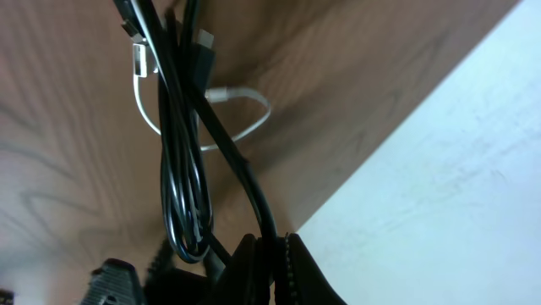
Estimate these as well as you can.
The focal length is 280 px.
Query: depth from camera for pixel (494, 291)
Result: approx. 17.6 in
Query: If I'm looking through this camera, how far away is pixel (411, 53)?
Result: approx. 13.4 in
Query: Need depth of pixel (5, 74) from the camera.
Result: approx. 7.1 in
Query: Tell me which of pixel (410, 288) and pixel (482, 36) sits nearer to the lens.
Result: pixel (482, 36)
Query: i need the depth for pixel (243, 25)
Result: approx. 8.6 in
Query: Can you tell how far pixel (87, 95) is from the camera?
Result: approx. 8.5 in
